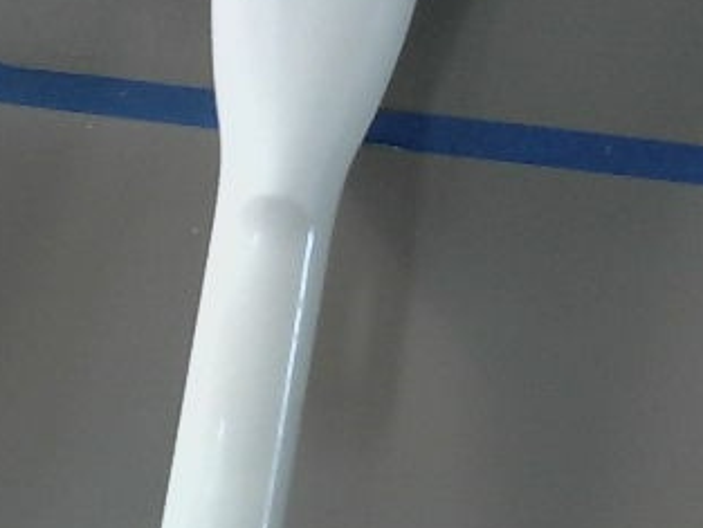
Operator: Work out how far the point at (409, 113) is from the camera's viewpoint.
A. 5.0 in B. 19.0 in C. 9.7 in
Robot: C
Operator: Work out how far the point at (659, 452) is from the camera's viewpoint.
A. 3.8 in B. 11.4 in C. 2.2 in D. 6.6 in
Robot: B
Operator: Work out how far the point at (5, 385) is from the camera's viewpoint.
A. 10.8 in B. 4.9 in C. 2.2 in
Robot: A
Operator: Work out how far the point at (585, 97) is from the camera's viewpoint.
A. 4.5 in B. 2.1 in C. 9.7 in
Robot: C
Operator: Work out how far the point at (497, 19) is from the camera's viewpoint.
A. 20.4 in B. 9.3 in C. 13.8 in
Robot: B
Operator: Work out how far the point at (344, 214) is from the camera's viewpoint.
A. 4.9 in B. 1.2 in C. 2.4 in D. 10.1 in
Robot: D
